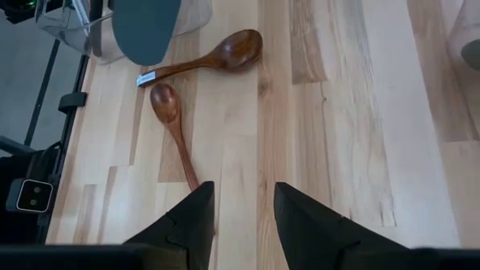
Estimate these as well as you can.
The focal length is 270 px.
Prompt: How far apart are the fingertips and the spoon handle at pixel (159, 73), in inches? Digits only.
Response: 12.9

Prompt: Where does the grey spatula blade at pixel (143, 17) sit laterally compared with the fingertips, in inches? Digits only. Use signs: + is right.
Response: -4.2

Prompt: 19 inches forward along the gripper axis — would that still leave it short of the dark wooden spoon at pixel (235, 55)? Return a boolean.
Response: False

Prompt: Project the fingertip-to-grey spatula blade at pixel (143, 17) vector onto the approach axis: how long is it, in inches? Digits only.
Response: 10.5

